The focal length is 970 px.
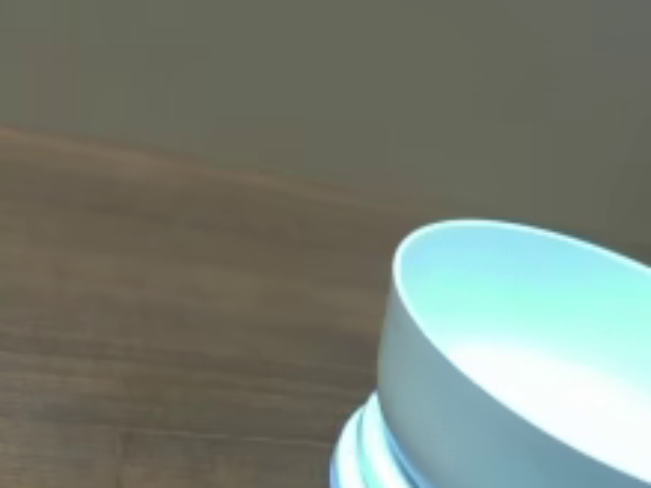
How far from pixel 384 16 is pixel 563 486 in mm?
394

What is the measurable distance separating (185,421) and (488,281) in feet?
0.45

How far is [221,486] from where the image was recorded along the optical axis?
0.37 metres

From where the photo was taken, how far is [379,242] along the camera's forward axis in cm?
60.5

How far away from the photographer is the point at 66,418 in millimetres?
369

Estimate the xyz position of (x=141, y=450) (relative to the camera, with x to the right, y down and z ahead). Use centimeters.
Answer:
(-7.2, 8.1, 36.8)

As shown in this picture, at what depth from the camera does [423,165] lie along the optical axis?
0.67 m

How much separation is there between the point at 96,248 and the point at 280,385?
0.418ft

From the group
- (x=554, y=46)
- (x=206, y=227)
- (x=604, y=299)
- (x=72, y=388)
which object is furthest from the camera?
(x=554, y=46)

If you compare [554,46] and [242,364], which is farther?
[554,46]

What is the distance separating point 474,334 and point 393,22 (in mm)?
277

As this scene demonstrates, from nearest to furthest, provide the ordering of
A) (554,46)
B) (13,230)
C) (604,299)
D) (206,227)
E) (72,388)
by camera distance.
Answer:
(72,388)
(604,299)
(13,230)
(206,227)
(554,46)

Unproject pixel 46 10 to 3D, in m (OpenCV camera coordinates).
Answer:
(-0.166, -0.138, 0.560)

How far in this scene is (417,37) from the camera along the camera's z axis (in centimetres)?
62.6

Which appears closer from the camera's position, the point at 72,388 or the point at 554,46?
the point at 72,388

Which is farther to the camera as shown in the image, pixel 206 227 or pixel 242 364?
pixel 206 227

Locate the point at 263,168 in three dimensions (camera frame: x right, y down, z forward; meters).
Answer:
(-0.043, -0.050, 0.646)

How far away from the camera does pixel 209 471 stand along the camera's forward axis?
37.1cm

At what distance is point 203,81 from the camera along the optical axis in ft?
1.99

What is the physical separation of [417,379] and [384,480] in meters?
0.05

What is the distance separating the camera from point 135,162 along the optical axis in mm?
594

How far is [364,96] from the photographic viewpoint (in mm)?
637

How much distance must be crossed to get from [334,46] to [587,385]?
29.1cm
